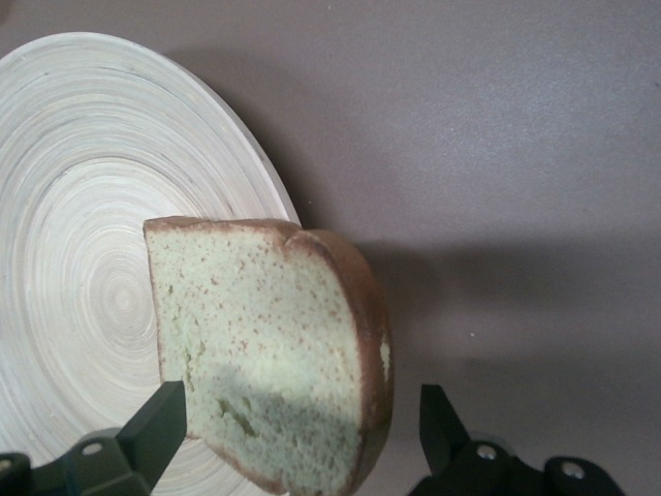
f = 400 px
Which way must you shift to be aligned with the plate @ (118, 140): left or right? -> left
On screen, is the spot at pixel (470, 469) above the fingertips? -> no
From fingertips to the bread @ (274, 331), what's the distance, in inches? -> 1.4
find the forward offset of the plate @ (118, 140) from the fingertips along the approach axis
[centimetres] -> 6.9
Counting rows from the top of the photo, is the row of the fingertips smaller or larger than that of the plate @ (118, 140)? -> larger
